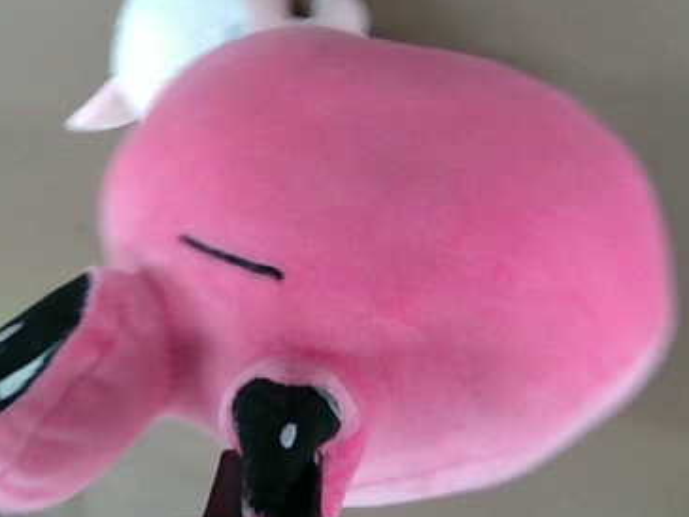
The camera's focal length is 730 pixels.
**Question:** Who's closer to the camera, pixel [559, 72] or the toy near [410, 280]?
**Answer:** Weighing pixel [559, 72] against the toy near [410, 280] for camera distance, the nearer is the toy near [410, 280].

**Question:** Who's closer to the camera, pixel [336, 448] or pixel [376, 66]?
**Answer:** Weighing pixel [336, 448] against pixel [376, 66] for camera distance, the nearer is pixel [336, 448].

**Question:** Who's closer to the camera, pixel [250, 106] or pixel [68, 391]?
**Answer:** Weighing pixel [250, 106] against pixel [68, 391] for camera distance, the nearer is pixel [68, 391].

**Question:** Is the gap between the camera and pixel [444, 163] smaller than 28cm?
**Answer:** Yes

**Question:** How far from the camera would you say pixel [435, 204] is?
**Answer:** Seen from the camera, pixel [435, 204] lies at a depth of 17.9cm.

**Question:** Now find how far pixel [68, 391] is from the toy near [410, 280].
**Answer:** The distance separating the toy near [410, 280] and pixel [68, 391] is roughly 8.1cm.

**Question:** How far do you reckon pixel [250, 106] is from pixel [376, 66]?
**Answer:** A string stretched from pixel [250, 106] to pixel [376, 66] would measure 4.4cm.

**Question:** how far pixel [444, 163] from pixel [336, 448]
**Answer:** The vector from pixel [444, 163] to pixel [336, 448] has a length of 8.0cm.

